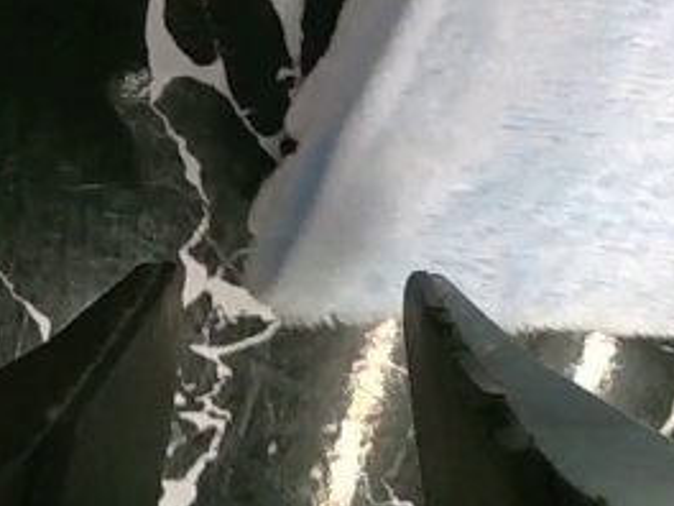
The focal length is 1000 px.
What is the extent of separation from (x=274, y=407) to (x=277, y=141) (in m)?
0.061

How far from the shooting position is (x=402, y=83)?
0.472ft

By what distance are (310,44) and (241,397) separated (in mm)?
75

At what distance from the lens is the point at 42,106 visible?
0.143 m

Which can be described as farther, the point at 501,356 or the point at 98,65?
the point at 98,65

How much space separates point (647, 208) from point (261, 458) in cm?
9.2

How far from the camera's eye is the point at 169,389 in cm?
13.8

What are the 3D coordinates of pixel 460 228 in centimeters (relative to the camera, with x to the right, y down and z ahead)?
(2.0, -0.4, 16.3)

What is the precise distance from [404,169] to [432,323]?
4.1 cm

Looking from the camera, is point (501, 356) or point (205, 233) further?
point (205, 233)

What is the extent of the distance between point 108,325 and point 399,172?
5.7 cm

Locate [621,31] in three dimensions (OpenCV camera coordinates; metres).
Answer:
(0.043, -0.034, 0.151)

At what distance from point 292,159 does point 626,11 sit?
0.056 meters

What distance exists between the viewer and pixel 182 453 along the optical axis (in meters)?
0.198

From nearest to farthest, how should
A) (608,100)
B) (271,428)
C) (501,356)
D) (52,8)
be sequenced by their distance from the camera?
1. (501,356)
2. (52,8)
3. (608,100)
4. (271,428)

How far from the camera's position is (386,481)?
0.742ft

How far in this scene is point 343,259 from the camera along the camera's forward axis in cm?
16.1

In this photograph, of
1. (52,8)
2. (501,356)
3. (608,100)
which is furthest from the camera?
(608,100)

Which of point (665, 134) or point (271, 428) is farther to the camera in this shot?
point (271, 428)

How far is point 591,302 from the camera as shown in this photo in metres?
0.184

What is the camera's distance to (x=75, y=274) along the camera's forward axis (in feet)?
0.535

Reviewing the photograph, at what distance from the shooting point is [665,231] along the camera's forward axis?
177 millimetres

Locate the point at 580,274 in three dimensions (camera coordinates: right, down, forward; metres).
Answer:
(0.043, 0.004, 0.178)
